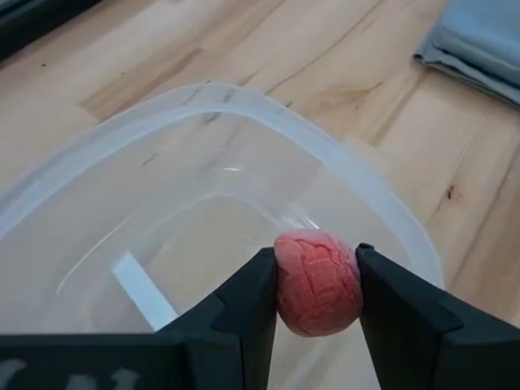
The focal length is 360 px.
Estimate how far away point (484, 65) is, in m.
0.25
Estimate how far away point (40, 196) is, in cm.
15.5
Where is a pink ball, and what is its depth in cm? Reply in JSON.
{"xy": [319, 298], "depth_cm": 8.9}
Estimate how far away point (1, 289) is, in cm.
15.8
